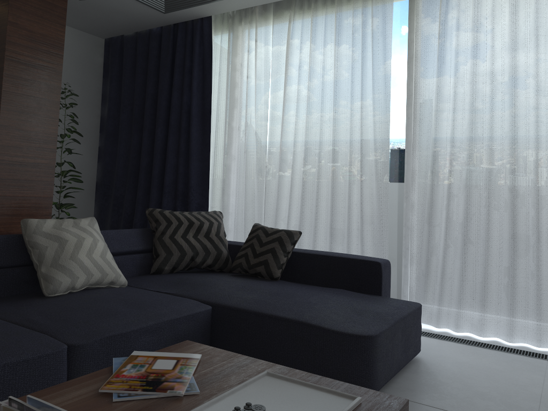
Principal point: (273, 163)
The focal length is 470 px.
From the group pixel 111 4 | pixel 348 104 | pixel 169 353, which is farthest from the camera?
pixel 111 4

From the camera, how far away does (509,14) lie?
313cm

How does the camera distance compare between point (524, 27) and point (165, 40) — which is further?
point (165, 40)

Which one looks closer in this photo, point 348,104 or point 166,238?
point 166,238

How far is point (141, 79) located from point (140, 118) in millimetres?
414

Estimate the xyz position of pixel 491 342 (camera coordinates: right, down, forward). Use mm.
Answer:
(1387, 1141, 3014)

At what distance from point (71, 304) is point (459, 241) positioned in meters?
2.43

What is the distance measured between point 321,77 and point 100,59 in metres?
2.76

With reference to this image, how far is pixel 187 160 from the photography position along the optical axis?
462 cm

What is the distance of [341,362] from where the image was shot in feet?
6.79

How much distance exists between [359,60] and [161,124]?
2091 mm

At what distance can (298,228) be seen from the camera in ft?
12.8

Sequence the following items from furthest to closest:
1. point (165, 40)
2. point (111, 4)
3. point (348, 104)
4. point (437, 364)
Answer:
1. point (165, 40)
2. point (111, 4)
3. point (348, 104)
4. point (437, 364)

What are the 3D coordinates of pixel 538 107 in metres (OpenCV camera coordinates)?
(1.68, -0.36, 3.00)

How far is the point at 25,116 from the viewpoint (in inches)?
139

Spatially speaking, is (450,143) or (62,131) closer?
(450,143)

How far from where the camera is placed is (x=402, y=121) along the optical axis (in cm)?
364

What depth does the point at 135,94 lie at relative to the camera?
499cm

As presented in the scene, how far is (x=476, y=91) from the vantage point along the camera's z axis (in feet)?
10.5

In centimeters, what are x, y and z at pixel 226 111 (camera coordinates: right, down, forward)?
(-44, -48, 439)

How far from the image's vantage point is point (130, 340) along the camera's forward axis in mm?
1961

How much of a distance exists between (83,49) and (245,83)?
6.60ft

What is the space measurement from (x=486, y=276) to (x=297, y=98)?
6.52ft
